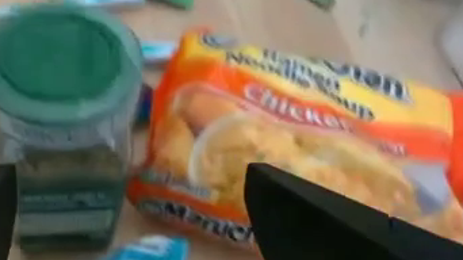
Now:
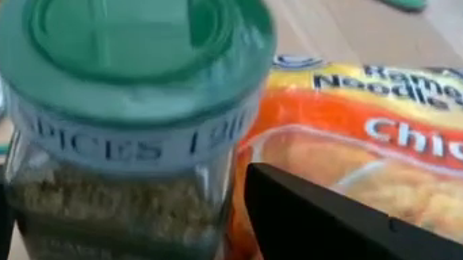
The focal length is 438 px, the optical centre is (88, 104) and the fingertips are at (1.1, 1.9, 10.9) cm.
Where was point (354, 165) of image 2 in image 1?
[231, 114]
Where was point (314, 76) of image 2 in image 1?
[227, 53]
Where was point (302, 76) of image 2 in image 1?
[219, 53]
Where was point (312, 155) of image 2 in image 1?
[207, 103]
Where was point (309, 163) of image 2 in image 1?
[206, 110]
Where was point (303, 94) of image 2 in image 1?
[214, 65]
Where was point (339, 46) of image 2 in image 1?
[258, 30]
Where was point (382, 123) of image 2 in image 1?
[255, 90]
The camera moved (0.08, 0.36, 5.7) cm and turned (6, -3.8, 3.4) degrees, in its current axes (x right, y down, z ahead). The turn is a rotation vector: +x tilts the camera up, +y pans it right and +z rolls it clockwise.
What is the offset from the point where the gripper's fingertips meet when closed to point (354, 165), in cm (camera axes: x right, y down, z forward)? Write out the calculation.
In image 1: (231, 114)
Lens distortion: small
With the camera's turn undone = (231, 114) rotated by (-6, 3.8, -3.4) degrees = (267, 151)
Disparity in x = 267 - 354 = -87 px
Pixels from centre = 267 - 88 = 179 px
Depth = (focal length × move right - pixels from centre × move ahead) / disparity = (438 × 0.08 - 179 × 5.7) / (-87) = (35.04 - 1020.3) / (-87) = -985.26 / (-87) = 11.3 cm
Right of the camera = (x - centre x) × depth / focal length = (354 - 88) × 11.3 / 438 = 6.9 cm
Down from the camera = (y - centre y) × depth / focal length = (165 - 104) × 11.3 / 438 = 1.6 cm
Offset = (right, down, depth) - fingertips = (6.9, 1.6, 11.3) - (1.1, 1.9, 10.9) = (5.8, -0.3, 0.4) cm
Would the fingertips close on that exact spot? no
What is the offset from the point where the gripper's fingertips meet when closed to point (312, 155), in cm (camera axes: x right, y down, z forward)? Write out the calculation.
In image 1: (207, 103)
Lens distortion: small
With the camera's turn undone = (207, 103) rotated by (-6, 3.8, -3.4) degrees = (241, 141)
Disparity in x = 241 - 312 = -71 px
Pixels from centre = 241 - 88 = 153 px
Depth = (focal length × move right - pixels from centre × move ahead) / disparity = (438 × 0.08 - 153 × 5.7) / (-71) = (35.04 - 872.1) / (-71) = -837.06 / (-71) = 11.8 cm
Right of the camera = (x - centre x) × depth / focal length = (312 - 88) × 11.8 / 438 = 6.0 cm
Down from the camera = (y - centre y) × depth / focal length = (155 - 104) × 11.8 / 438 = 1.4 cm
Offset = (right, down, depth) - fingertips = (6.0, 1.4, 11.8) - (1.1, 1.9, 10.9) = (4.9, -0.5, 0.9) cm
Would the fingertips close on that exact spot? no
